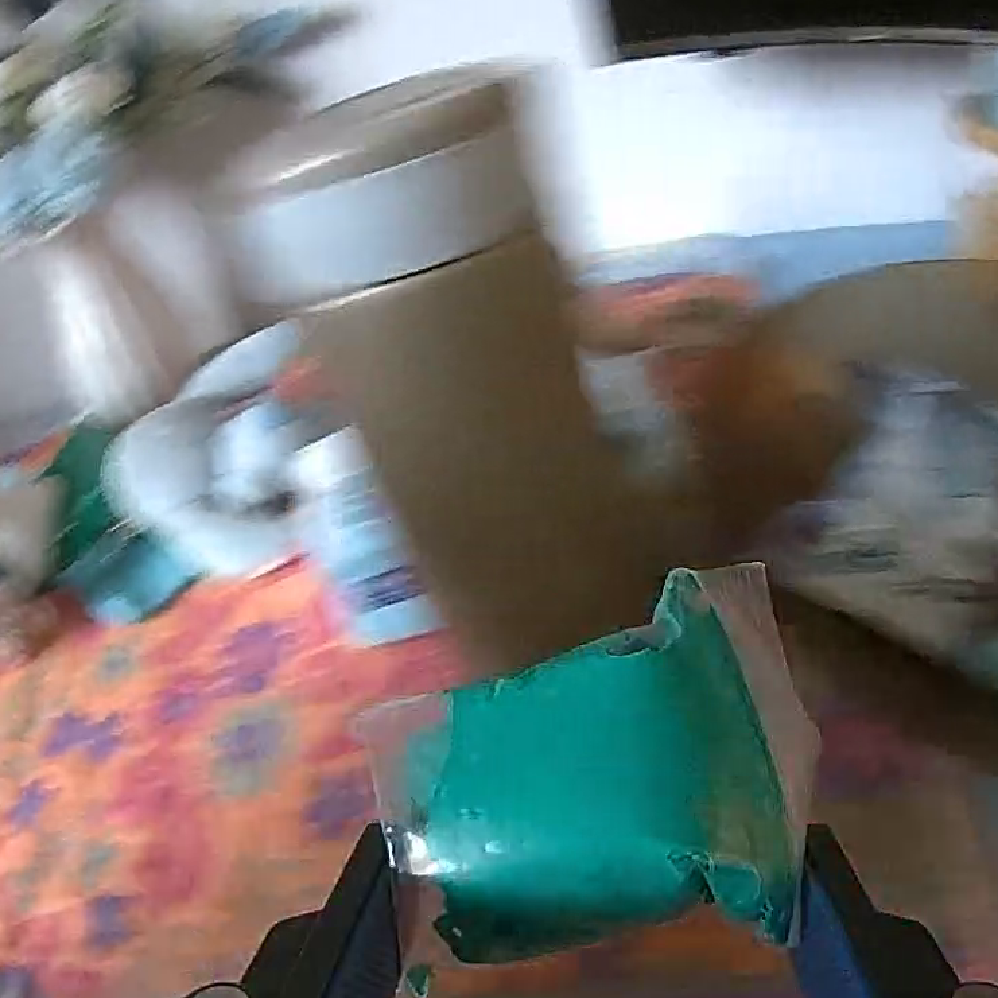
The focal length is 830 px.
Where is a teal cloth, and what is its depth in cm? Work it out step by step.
Position in the image: (597, 792)
Edges: (417, 854), (768, 745)
Apparent span = √((768 - 417)² + (854 - 745)²) = 368 px
True span ≈ 5.2 cm
Depth = focal length × true span / apparent span = 830 × 5.2 / 368 = 11.7 cm
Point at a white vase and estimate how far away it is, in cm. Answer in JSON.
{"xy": [119, 354], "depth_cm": 44.7}
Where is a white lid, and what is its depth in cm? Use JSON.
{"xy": [403, 178], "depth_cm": 13.7}
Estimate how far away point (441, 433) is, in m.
0.181
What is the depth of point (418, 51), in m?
0.429
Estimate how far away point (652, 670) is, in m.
0.124
